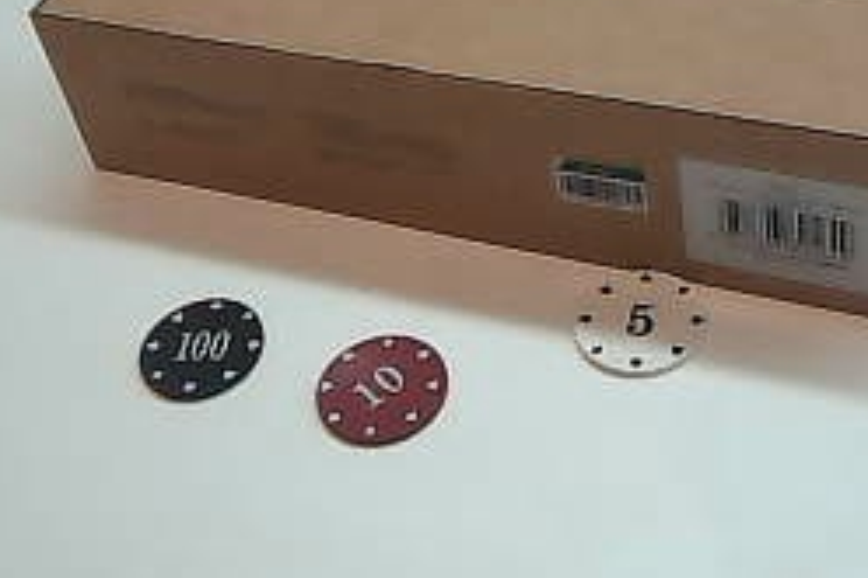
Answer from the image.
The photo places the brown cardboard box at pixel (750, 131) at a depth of 41.9 cm.
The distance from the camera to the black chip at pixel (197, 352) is 48.2 cm.
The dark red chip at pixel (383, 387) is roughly 3.9 cm across.
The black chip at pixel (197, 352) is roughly 3.8 cm across.
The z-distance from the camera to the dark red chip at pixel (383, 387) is 45.8 cm.
